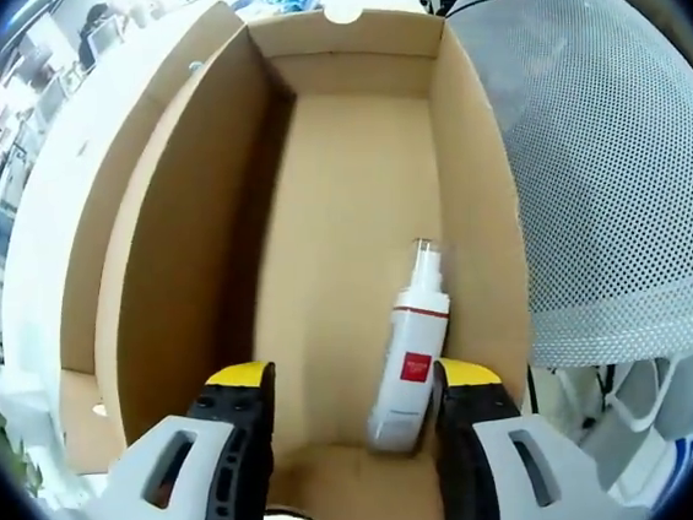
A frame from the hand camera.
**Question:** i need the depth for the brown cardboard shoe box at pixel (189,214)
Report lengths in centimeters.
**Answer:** Maybe 12.0 cm.

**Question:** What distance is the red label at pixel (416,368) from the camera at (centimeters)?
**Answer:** 12.5 cm.

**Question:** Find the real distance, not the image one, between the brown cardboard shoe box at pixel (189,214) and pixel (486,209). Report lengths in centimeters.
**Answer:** About 15.0 cm apart.

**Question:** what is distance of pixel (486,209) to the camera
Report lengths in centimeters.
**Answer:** It's roughly 10.7 cm from the lens.

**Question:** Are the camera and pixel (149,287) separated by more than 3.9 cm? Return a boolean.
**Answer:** true

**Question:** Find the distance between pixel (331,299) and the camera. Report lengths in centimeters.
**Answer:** Estimated at 16.1 cm.

